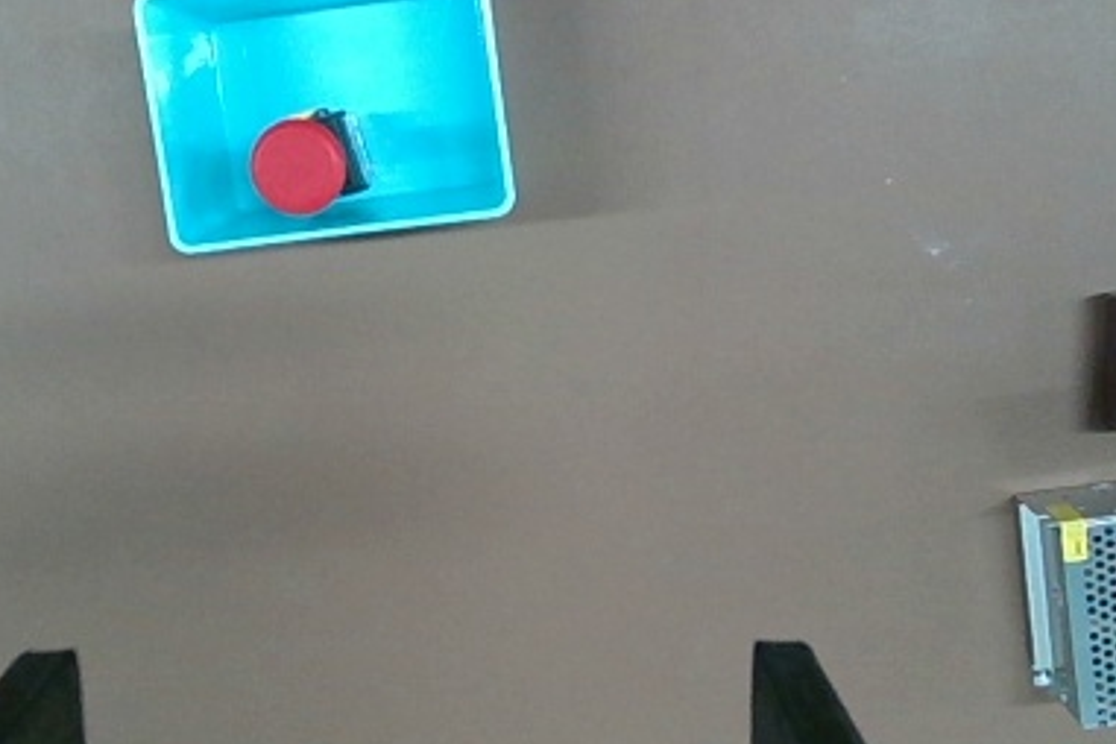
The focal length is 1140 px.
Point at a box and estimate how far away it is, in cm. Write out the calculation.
Position in the image: (200, 159)
Edge pixels: (154, 127), (499, 79)
Size in the image = √((499 - 154)² + (127 - 79)²) = 348 px
Real size ≈ 15.6 cm
Distance = focal length × real size / size in the image = 1140 × 15.6 / 348 = 51.1 cm
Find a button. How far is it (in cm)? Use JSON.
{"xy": [297, 168], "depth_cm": 45.7}
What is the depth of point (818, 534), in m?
0.55
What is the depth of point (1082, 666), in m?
0.51
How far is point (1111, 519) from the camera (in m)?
0.50
